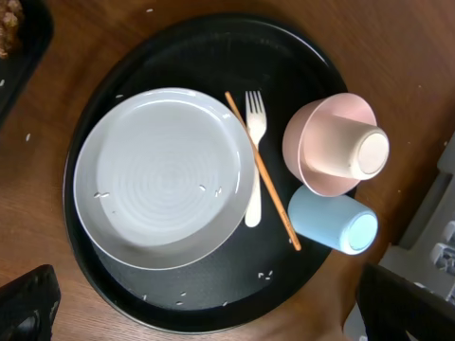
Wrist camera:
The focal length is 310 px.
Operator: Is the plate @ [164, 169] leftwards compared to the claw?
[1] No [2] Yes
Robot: 2
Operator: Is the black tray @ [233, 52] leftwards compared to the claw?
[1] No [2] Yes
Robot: 1
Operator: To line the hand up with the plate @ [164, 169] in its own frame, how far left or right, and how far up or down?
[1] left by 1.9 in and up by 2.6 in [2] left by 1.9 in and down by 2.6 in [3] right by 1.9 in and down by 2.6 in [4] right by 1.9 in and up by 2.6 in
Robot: 2
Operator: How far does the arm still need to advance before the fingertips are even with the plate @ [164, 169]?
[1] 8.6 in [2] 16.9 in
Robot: 1
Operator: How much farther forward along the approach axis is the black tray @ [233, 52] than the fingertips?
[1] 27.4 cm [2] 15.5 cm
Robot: 1
